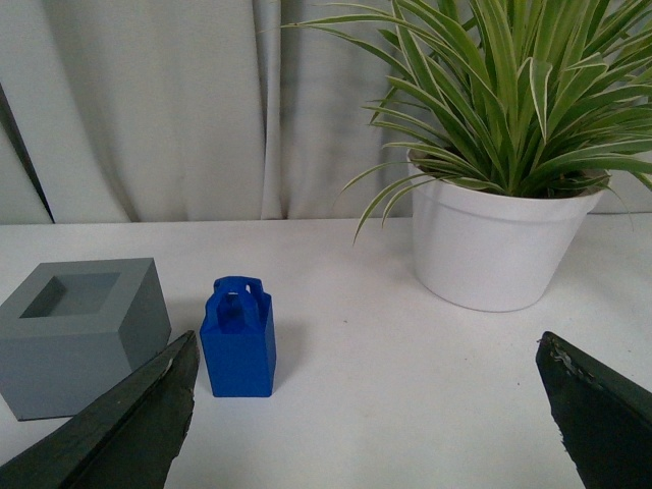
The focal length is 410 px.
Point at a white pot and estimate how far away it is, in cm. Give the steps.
Location: (499, 245)
Opposite edges: (412, 243), (566, 250)
Apparent size = sqrt((566 - 412)^2 + (250 - 243)^2) = 154 px
Actual size: about 14.7 cm
Depth = focal length * actual size / apparent size = 410 * 14.7 / 154 = 39.1 cm
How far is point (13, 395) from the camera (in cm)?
28.4
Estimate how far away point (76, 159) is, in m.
0.517
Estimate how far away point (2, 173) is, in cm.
53.0
